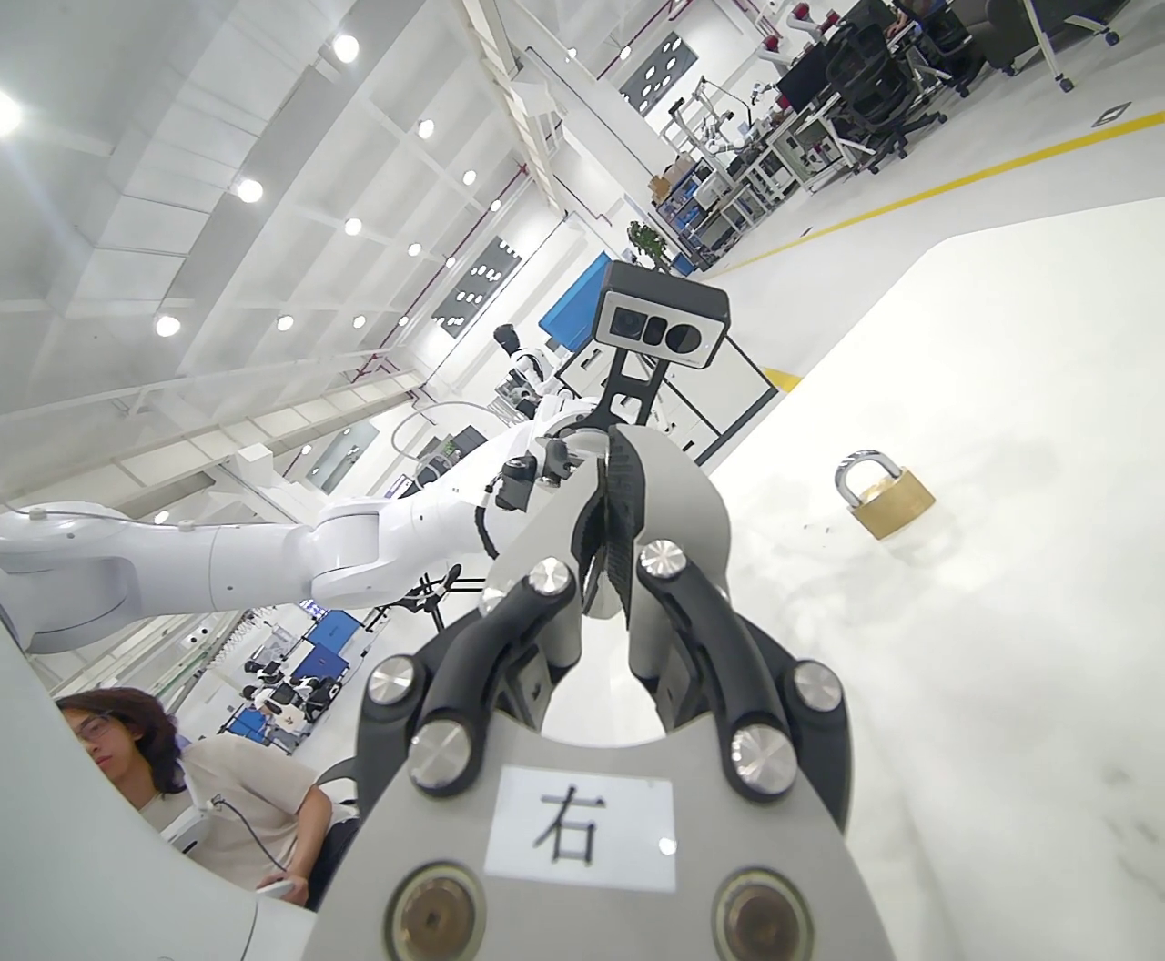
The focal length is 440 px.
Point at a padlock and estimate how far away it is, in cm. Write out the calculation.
Location: (886, 498)
Edge pixels: (853, 516), (901, 469)
Apparent size = √((901 − 853)² + (516 − 469)²) = 67 px
Real size ≈ 4.1 cm
Distance from the camera = focal length × real size / apparent size = 440 × 4.1 / 67 = 26.9 cm
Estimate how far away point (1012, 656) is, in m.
0.18
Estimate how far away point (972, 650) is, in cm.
19.6
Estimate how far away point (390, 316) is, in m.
6.02
